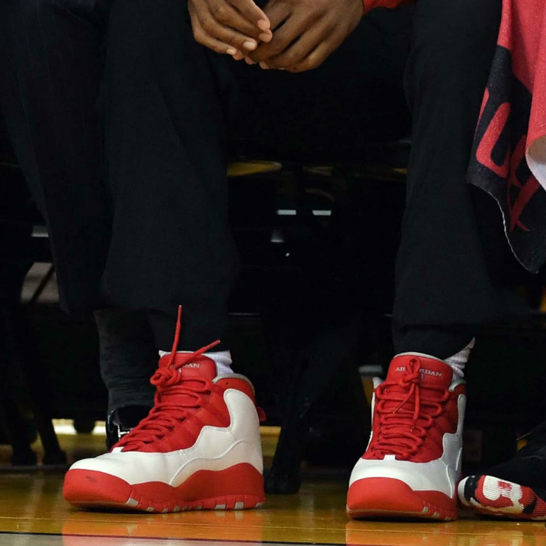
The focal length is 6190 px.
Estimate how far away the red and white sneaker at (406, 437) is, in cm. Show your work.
Edge pixels: (413, 353), (400, 517)
True size parallel to the image plane ~ 17.6 cm
Size in pixels = sqrt((413 - 400)**2 + (517 - 353)**2) = 165 px
Distance from the camera = focal length * true size / size in pixels = 6190 * 17.6 / 165 = 660.3 cm
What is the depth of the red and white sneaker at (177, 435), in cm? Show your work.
Edge pixels: (179, 306), (178, 511)
True size parallel to the image plane ~ 21.9 cm
Size in pixels = sqrt((179 - 178)**2 + (511 - 306)**2) = 205 px
Distance from the camera = focal length * true size / size in pixels = 6190 * 21.9 / 205 = 661.3 cm
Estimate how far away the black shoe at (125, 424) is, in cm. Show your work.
Edge pixels: (106, 446), (150, 407)
True size parallel to the image plane ~ 6.5 cm
Size in pixels = sqrt((150 - 106)**2 + (446 - 407)**2) = 59 px
Distance from the camera = focal length * true size / size in pixels = 6190 * 6.5 / 59 = 681.9 cm
